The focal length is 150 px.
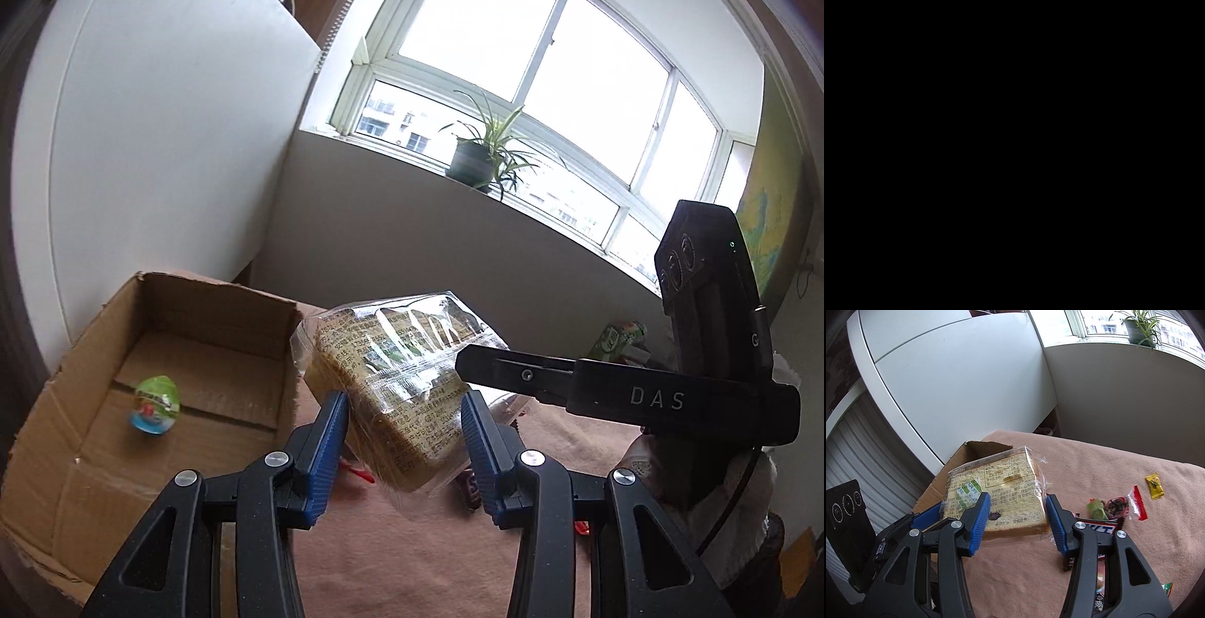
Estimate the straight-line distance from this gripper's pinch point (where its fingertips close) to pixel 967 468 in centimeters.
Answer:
6.7

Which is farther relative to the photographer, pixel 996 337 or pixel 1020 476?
pixel 996 337

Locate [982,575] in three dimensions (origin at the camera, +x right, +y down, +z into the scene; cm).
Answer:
(-5.6, 19.4, 18.2)

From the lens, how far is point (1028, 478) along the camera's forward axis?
0.117m

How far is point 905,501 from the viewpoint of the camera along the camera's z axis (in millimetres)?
402

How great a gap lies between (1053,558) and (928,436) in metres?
0.369

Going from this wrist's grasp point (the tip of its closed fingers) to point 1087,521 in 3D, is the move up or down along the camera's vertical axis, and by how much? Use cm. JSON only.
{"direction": "down", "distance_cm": 4.6}

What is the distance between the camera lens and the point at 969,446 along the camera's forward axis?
36.6 cm

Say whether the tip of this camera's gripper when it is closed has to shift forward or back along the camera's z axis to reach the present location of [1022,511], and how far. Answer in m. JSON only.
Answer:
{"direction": "back", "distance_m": 0.029}

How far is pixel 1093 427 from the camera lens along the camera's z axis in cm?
67.8

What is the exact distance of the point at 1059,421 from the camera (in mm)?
810

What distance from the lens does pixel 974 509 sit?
0.091m

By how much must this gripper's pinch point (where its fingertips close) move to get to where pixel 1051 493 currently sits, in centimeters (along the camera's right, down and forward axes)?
(6.1, 2.3, 11.9)

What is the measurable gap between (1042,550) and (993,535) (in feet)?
0.431

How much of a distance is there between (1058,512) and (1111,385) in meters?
0.628

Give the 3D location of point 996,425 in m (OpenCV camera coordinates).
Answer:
(-0.067, -0.114, 0.472)

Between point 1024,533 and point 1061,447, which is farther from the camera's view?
point 1061,447

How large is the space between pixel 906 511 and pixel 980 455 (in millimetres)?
379

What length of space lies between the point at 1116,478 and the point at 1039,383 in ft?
1.726

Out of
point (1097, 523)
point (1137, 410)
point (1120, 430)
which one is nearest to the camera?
point (1097, 523)

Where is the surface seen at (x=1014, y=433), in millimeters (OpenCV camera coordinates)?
(-4, -74, 419)

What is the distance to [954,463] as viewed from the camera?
1.127 ft

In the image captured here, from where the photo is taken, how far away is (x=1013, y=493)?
4.40 inches

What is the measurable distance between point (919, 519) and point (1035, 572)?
173mm

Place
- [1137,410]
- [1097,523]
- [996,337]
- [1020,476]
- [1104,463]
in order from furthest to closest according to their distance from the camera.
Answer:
1. [1137,410]
2. [996,337]
3. [1104,463]
4. [1097,523]
5. [1020,476]

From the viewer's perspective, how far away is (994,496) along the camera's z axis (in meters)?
0.116
